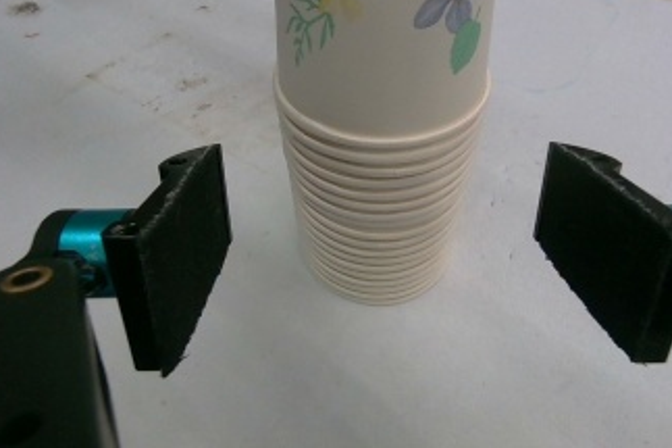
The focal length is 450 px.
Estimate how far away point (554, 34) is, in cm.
34.6
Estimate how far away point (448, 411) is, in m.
0.168
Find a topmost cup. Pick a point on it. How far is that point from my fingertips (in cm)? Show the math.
Where the fingertips would meet: pixel (382, 231), depth ≈ 11.2 cm
Topmost cup: pixel (381, 7), depth ≈ 10.3 cm
Forward = object depth - fingertip depth = 10.3 - 11.2 = -0.9 cm
Right of the fingertips ≈ -0.1 cm
Down from the fingertips ≈ -5.2 cm
Total distance = sqrt(forward^2 + right^2 + down^2) = sqrt((-0.9)^2 + (-0.1)^2 + (-5.2)^2) = 5.3 cm
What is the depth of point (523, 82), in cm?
30.5
